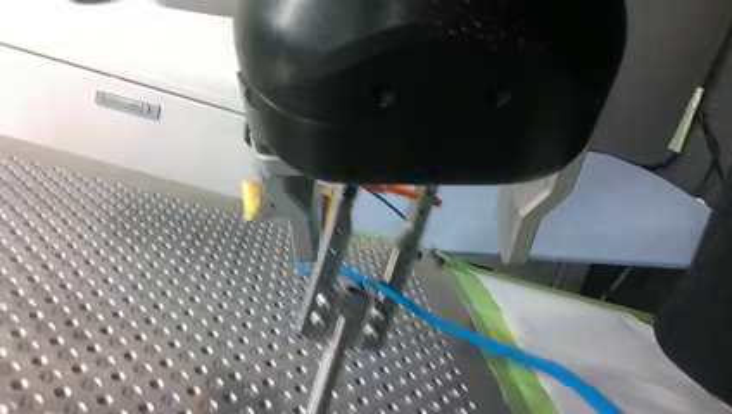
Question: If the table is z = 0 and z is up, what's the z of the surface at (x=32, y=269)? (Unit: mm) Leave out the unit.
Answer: 0

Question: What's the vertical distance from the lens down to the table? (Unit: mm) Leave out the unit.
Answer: 196

